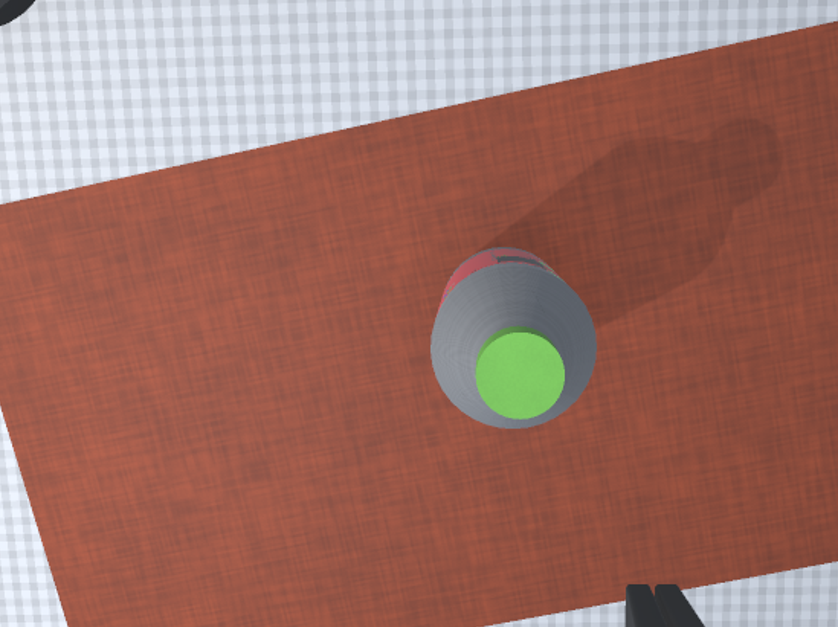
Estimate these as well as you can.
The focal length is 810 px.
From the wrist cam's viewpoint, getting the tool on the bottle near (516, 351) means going up.
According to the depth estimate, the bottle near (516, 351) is 272 mm from the camera.
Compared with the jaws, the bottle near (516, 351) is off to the left.
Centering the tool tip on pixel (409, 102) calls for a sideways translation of 66 mm to the left.
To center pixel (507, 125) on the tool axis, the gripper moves 15 mm to the left and 110 mm up.
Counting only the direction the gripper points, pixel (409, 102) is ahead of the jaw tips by 293 mm.
